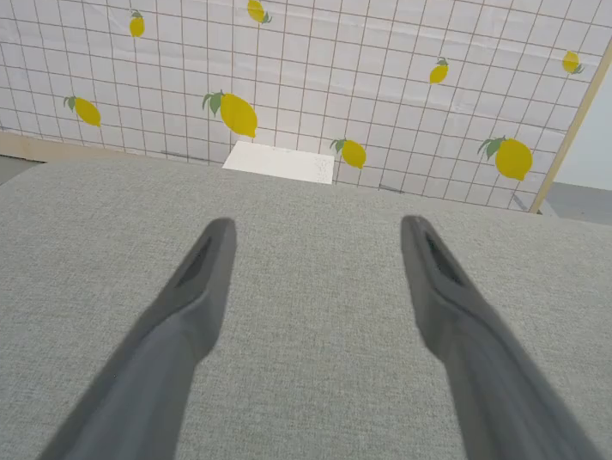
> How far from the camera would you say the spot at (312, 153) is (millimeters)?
912 mm
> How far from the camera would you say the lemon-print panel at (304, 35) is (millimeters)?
762 mm
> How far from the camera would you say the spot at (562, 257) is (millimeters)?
346 mm
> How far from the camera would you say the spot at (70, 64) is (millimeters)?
841 mm
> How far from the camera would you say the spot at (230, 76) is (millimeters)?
824 mm
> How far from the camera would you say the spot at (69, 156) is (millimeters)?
978 mm
